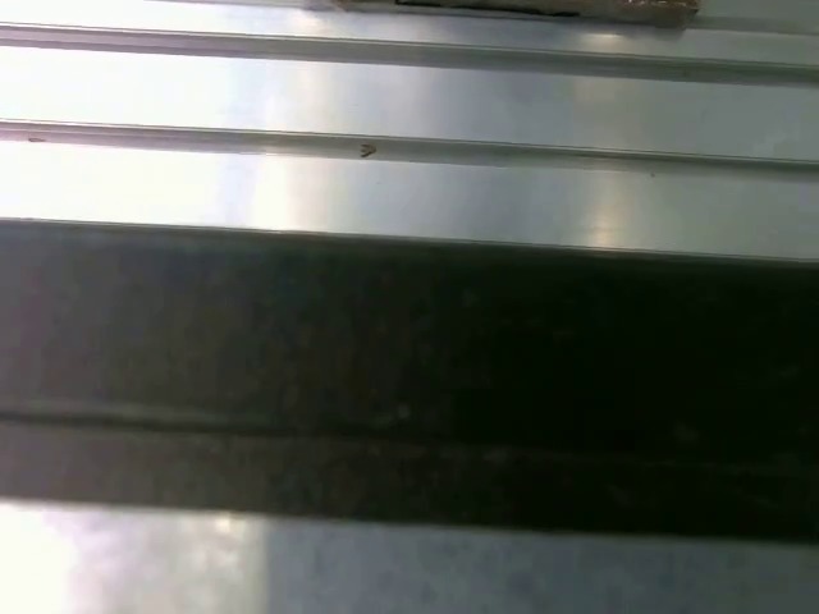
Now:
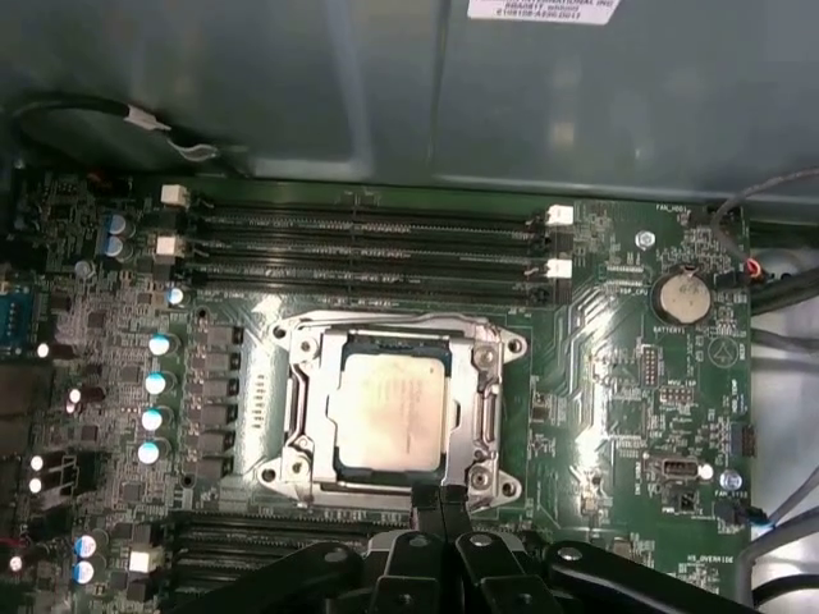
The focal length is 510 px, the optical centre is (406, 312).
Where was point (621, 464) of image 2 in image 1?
out of view
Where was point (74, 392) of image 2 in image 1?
out of view
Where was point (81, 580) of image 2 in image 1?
out of view
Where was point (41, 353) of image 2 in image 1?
out of view
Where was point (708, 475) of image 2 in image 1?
out of view
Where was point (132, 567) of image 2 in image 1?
out of view
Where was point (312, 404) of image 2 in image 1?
out of view
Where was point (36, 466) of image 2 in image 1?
out of view
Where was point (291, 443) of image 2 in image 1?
out of view
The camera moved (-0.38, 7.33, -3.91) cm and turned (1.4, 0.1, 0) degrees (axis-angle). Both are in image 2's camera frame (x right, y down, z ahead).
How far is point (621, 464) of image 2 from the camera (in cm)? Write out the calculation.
In image 1: out of view, so can't triangulate
Estimated depth ≈ 19.9 cm
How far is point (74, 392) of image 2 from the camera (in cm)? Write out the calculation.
In image 1: out of view, so can't triangulate
Estimated depth ≈ 18.9 cm
